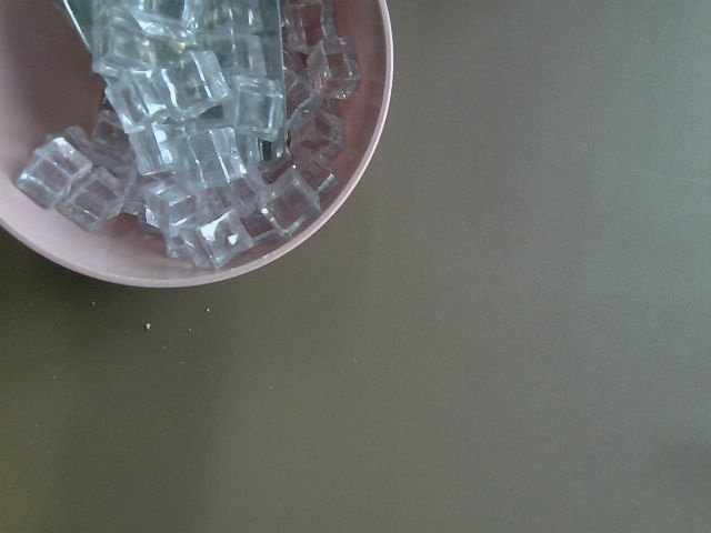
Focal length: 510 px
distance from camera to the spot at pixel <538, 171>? Roughly 33.1 cm.
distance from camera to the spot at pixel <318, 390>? Roughly 32.4 cm.
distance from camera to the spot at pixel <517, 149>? Roughly 33.0 cm.
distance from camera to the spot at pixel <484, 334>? Roughly 33.0 cm.
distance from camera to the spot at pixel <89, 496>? Roughly 31.5 cm.
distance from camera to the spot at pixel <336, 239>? Roughly 32.3 cm.
